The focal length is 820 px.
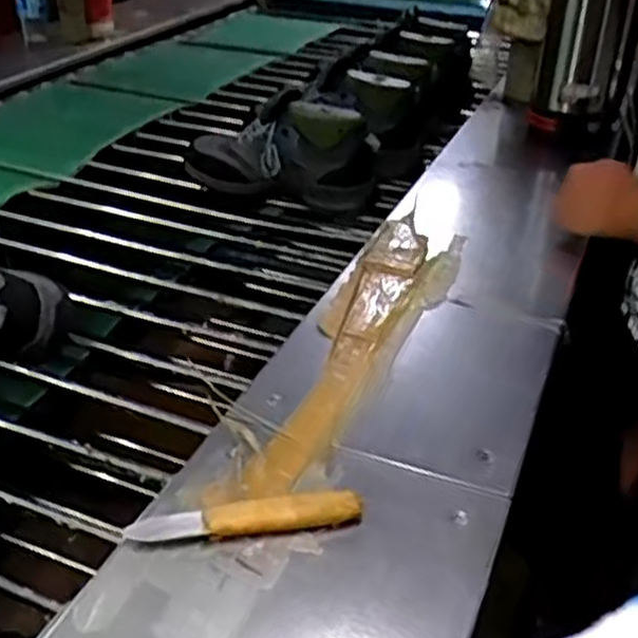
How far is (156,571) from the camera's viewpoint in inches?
21.35

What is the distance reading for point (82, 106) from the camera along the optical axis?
1486 millimetres

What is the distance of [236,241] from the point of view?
3.355 feet

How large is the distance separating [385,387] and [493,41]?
36.37 inches

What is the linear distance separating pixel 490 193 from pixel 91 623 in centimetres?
80.4

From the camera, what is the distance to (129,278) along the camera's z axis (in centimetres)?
96.0

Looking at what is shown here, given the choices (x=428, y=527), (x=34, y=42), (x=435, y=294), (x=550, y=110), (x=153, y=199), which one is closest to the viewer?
(x=428, y=527)

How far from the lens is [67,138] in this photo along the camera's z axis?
53.19 inches

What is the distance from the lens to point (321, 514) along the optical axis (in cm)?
57.5

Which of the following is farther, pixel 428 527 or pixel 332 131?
pixel 332 131

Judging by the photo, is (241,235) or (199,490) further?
(241,235)

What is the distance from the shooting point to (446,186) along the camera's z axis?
1.097 meters

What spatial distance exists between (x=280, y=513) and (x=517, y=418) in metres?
0.234

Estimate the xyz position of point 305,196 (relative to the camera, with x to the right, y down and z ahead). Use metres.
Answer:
(-0.018, -0.163, 1.096)

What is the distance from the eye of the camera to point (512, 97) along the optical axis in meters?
1.462

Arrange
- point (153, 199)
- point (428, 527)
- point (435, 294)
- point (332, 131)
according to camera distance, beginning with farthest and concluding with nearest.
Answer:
point (153, 199)
point (332, 131)
point (435, 294)
point (428, 527)

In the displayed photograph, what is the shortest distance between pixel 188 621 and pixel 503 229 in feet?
2.420

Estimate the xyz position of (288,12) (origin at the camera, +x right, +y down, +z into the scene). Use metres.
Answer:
(-0.080, -0.810, 2.169)

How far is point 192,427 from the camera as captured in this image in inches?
28.20

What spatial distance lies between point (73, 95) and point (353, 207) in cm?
73.0

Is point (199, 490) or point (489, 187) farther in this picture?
point (489, 187)

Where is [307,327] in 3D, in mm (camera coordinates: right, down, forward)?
(-11, 9, 780)

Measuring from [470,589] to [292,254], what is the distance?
0.551 m
